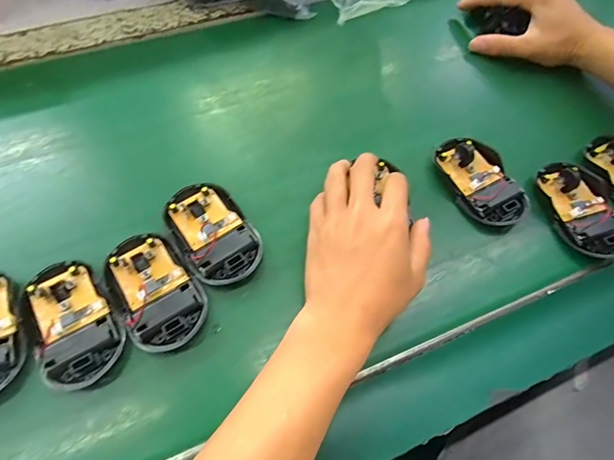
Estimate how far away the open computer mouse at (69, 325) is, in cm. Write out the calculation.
Endpoints: (58, 263), (91, 385)
Physical size ≈ 9.3 cm
Size in the image = √((91 - 58)² + (385 - 263)²) = 126 px
Focal length ≈ 400 px
Depth = focal length · physical size / size in the image = 400 · 9.3 / 126 = 29.5 cm
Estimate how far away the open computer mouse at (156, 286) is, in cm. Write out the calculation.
Endpoints: (128, 237), (183, 346)
Physical size ≈ 9.2 cm
Size in the image = √((183 - 128)² + (346 - 237)²) = 122 px
Depth = focal length · physical size / size in the image = 400 · 9.2 / 122 = 30.2 cm
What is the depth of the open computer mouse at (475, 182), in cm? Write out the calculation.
Endpoints: (449, 139), (509, 226)
Physical size ≈ 9.6 cm
Size in the image = √((509 - 449)² + (226 - 139)²) = 106 px
Depth = focal length · physical size / size in the image = 400 · 9.6 / 106 = 36.2 cm
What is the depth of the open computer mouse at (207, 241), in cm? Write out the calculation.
Endpoints: (179, 189), (247, 277)
Physical size ≈ 9.1 cm
Size in the image = √((247 - 179)² + (277 - 189)²) = 111 px
Depth = focal length · physical size / size in the image = 400 · 9.1 / 111 = 32.8 cm
